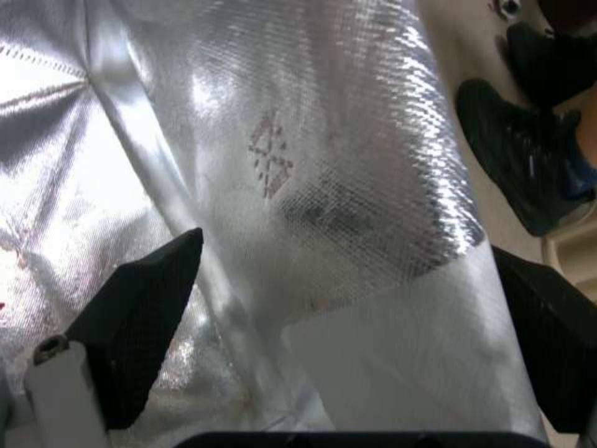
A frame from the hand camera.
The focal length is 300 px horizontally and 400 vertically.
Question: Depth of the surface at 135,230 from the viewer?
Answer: about 27.0 centimetres

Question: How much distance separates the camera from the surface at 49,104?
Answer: about 25.6 centimetres

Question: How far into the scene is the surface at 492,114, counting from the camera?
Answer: about 56.0 centimetres

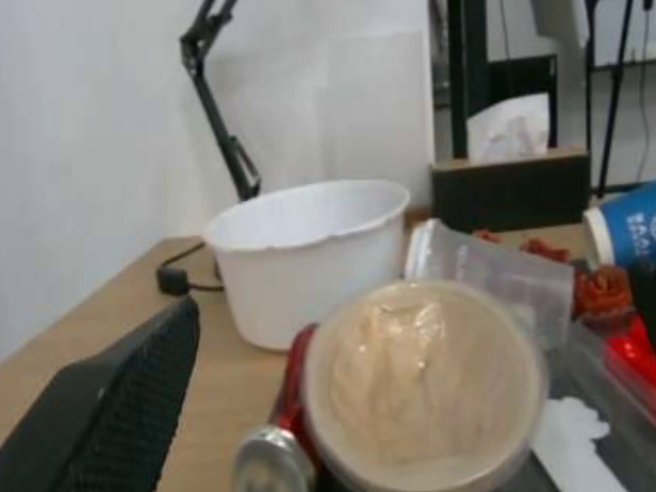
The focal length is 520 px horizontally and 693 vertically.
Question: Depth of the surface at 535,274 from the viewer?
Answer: about 43.6 centimetres

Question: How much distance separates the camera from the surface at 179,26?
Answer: about 86.9 centimetres

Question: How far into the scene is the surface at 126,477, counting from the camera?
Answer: about 8.7 centimetres

